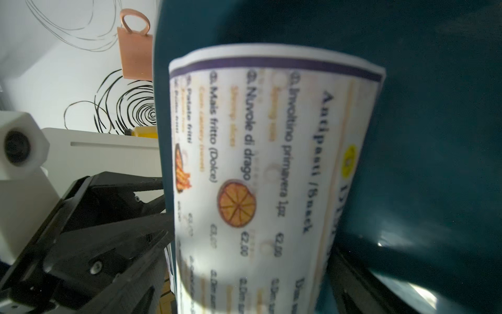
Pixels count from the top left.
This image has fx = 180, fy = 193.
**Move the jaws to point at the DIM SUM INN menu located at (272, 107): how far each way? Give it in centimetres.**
right: 0.8 cm, then up: 7.6 cm

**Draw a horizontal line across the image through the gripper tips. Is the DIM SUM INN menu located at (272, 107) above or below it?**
above

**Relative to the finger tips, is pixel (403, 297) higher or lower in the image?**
lower

